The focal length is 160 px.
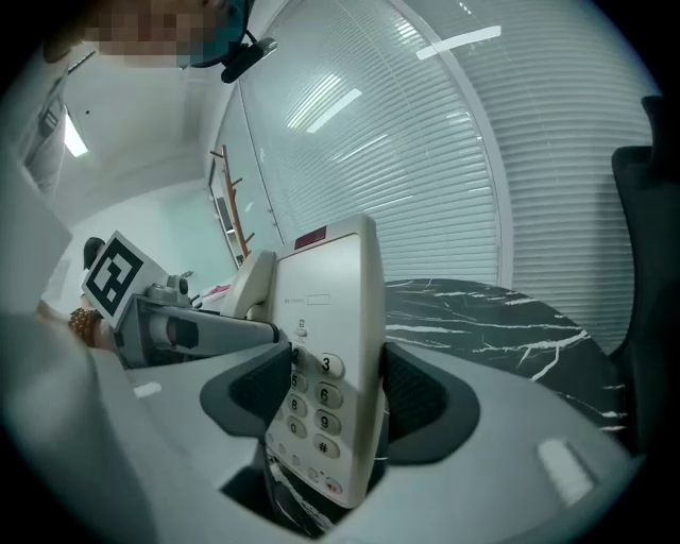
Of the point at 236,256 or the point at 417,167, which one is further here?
the point at 236,256

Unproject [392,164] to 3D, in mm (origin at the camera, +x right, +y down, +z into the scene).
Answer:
(169, -339, 449)

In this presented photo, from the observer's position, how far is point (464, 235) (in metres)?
0.392

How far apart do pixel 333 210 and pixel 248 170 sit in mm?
891

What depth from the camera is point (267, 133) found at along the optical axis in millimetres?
733

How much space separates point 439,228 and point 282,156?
0.842 metres

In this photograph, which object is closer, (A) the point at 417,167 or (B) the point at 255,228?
(A) the point at 417,167

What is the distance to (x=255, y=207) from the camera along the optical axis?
1122 mm

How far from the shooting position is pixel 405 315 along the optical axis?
35.6 cm

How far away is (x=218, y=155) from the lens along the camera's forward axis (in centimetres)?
79.1

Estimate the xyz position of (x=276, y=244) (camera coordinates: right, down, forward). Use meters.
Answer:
(-0.449, -0.174, 1.092)

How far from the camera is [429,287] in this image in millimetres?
431

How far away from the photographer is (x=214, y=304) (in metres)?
1.007

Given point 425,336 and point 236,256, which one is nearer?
point 425,336

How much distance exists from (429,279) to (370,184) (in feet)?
1.262

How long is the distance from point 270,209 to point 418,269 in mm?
956

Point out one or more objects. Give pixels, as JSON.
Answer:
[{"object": "keypad", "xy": [319, 409]}]

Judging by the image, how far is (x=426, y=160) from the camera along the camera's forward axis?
38.2 centimetres
